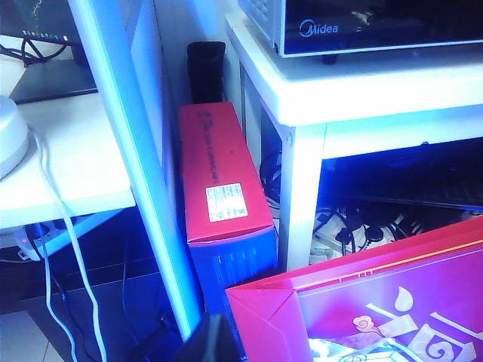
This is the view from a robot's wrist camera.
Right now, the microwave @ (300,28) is 310 mm from the gripper tips.
